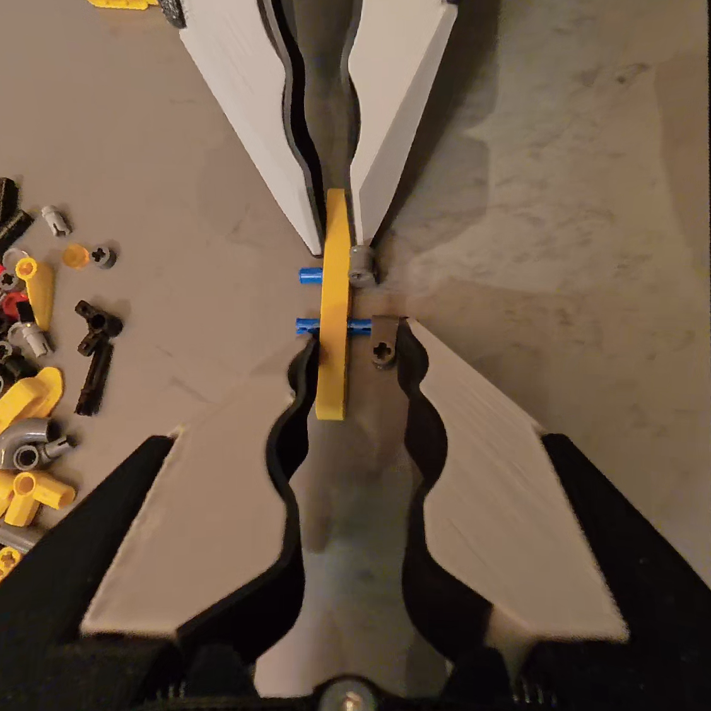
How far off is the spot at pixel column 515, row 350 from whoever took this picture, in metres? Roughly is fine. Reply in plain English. The estimated depth of the spot at pixel column 515, row 350 from the camera is 0.15 m.
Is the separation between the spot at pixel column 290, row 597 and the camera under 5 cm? Nope.
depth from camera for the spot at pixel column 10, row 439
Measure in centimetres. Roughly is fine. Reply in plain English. In camera coordinates, the spot at pixel column 10, row 439 has a depth of 15 cm.
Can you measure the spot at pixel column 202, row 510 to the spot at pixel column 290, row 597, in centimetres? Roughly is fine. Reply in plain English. distance from the spot at pixel column 202, row 510 to the spot at pixel column 290, row 597 is roughly 2 cm
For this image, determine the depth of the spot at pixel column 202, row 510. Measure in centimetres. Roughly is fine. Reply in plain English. The estimated depth of the spot at pixel column 202, row 510 from the camera is 8 cm.
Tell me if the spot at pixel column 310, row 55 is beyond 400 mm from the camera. Nope.
